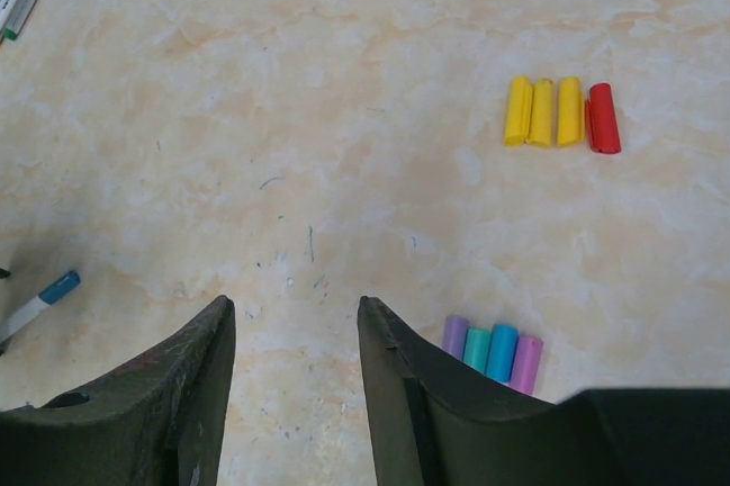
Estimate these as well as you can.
The off-center distance of the purple cap at 457,324 from the gripper centerline is 85 millimeters right.
The camera sees the purple cap at 457,324 at a depth of 272 millimeters.
The remaining forward travel before the fingers are even with the red cap at 598,108 is 152 millimeters.
The gap between the jaw tips and the blue cap at 52,294 is about 291 millimeters.
The left/right gap between the gripper fingers and the red cap at 598,108 measures 167 millimeters right.
